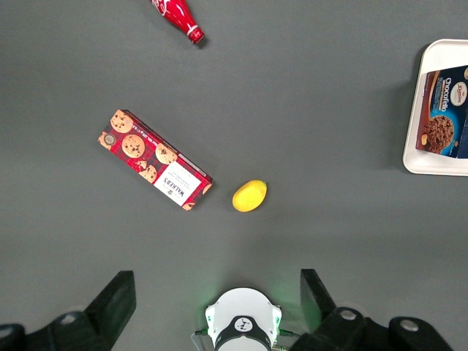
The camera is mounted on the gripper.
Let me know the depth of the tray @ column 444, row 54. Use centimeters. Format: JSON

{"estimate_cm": 54.3}

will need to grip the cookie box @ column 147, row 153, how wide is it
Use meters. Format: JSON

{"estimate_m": 0.089}

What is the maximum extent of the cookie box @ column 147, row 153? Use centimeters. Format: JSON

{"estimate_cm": 23.2}

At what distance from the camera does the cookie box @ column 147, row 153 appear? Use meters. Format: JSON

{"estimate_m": 0.570}

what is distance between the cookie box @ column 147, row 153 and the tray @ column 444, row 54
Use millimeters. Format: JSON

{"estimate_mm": 609}

